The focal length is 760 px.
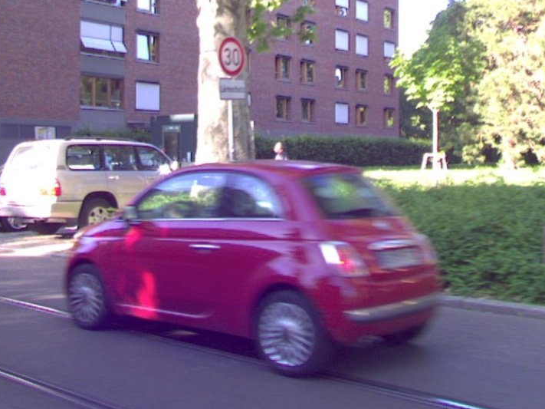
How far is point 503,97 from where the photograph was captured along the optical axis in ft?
141

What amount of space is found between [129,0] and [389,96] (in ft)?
106

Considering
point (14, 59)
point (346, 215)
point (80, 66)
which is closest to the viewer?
point (346, 215)

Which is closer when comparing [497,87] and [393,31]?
[497,87]

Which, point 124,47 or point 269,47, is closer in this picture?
point 269,47

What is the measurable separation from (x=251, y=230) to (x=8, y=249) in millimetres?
9146

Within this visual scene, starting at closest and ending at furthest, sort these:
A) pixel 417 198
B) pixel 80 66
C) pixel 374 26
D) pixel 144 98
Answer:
1. pixel 417 198
2. pixel 80 66
3. pixel 144 98
4. pixel 374 26

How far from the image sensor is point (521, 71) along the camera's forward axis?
39.9 m

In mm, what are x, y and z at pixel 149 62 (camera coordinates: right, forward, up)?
(-7613, 46864, 8565)

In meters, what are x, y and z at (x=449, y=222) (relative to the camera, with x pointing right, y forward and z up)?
(1.21, 5.26, -0.12)

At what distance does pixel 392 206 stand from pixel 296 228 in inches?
26.6

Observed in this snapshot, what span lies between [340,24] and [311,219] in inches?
2395

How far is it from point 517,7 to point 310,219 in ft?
123

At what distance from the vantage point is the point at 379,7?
69.1 m

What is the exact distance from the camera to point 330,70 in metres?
62.9

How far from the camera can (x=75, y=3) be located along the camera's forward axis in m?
42.2

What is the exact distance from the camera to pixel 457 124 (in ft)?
137

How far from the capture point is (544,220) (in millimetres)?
9306

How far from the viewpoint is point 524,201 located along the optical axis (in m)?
9.90

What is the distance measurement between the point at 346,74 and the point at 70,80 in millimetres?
28984

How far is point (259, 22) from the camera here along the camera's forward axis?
14724 millimetres

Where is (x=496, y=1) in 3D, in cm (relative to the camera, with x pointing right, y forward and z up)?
(1175, 3928, 1035)
